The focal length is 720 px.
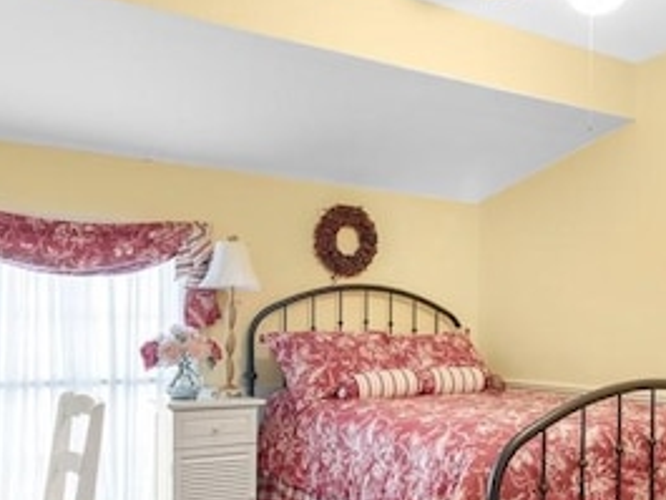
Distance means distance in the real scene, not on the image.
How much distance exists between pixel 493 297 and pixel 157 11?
2848 millimetres

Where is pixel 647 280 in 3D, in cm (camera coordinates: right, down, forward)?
(161, 16, 355)

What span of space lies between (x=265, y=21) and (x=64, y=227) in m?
1.48

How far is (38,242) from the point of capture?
11.4ft

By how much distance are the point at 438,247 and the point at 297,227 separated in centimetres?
100

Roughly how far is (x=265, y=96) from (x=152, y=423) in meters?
1.74

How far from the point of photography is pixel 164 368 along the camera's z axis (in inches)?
146

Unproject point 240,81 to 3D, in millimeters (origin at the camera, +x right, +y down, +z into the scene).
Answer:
(-377, -696, 3153)

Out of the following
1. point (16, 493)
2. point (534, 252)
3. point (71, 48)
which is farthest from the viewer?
point (534, 252)

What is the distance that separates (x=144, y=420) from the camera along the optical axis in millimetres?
3739

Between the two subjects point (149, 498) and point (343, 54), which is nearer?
point (343, 54)

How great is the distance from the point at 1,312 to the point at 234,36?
175 cm

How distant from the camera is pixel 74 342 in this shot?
11.9ft

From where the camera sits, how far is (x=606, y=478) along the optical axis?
2.37 meters

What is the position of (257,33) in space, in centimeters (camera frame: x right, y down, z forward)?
(-26, -78, 275)

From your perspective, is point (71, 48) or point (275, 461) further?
point (275, 461)

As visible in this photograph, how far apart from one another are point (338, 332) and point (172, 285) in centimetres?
92

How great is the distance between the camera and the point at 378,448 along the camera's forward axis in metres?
2.77

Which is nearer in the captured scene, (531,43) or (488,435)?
(488,435)

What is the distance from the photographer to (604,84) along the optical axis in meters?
3.59

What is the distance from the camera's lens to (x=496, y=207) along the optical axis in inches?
183

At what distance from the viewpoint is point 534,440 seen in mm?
2317

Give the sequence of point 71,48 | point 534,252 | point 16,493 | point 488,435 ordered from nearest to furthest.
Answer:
point 488,435
point 71,48
point 16,493
point 534,252
